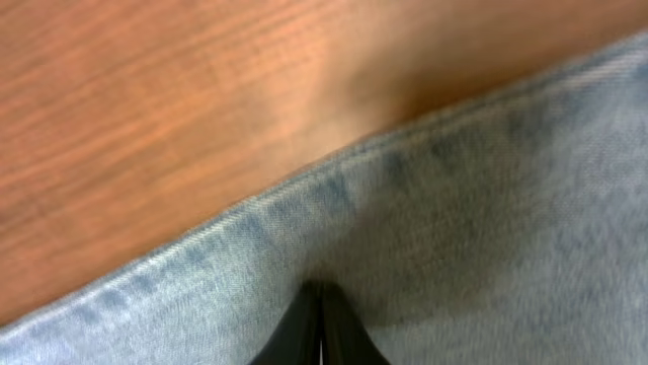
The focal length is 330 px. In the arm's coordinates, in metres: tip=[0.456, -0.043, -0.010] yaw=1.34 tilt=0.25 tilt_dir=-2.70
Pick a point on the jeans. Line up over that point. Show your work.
Jeans: pixel (471, 219)
Spot straight below the gripper: (320, 300)
Offset right in the picture ≈ 0.039 m
Offset up in the picture ≈ 0.028 m
Picture right, in the arm's axes = (cos(yaw), sin(yaw)) = (cos(1.34), sin(1.34)) = (0.229, 0.973)
Picture up, in the arm's axes = (-sin(yaw), cos(yaw)) = (-0.973, 0.229)
Move = offset right × picture right + offset up × picture up = 0.039 × (0.229, 0.973) + 0.028 × (-0.973, 0.229) = (-0.018, 0.044) m
Target = tip + move = (0.456, -0.043) + (-0.018, 0.044) = (0.438, 0.001) m
Distance to move = √((-0.018)² + 0.044²) = 0.048 m
Lined up already (within 0.02 m)? 0.048 ≥ 0.02, so no
